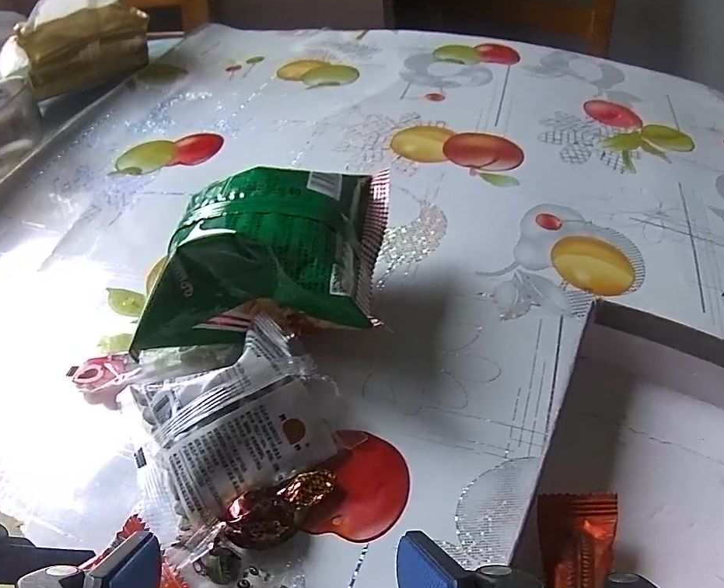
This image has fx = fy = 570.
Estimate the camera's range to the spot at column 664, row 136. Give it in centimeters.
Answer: Approximately 46.1 centimeters.
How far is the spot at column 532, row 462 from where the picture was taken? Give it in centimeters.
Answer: Approximately 24.3 centimeters.
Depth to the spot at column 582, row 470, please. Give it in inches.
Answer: Approximately 9.2 inches.
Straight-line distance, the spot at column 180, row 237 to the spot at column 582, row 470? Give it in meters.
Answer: Approximately 0.212 meters.
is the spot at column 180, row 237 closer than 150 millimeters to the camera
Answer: No.
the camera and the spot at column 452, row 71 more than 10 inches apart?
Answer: Yes.
